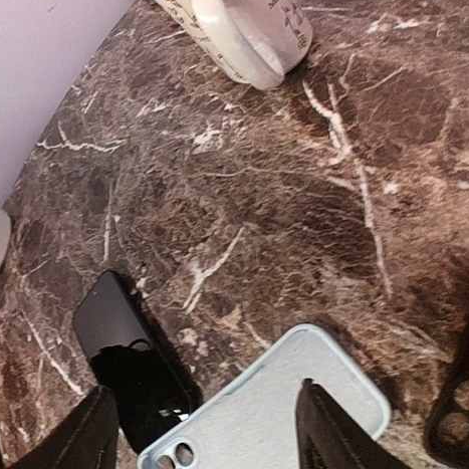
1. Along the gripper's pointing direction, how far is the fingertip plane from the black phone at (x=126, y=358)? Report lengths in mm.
Looks like 115mm.
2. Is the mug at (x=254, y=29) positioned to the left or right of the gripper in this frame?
The mug at (x=254, y=29)? right.
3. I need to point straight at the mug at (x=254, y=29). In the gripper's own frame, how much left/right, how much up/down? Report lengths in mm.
The gripper should go 31mm right and 120mm up.
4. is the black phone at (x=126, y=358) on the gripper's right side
No
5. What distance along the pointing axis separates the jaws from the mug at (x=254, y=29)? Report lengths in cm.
17.5cm more.
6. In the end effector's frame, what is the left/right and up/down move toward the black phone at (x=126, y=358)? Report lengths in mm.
Shift 61mm left and 105mm down.
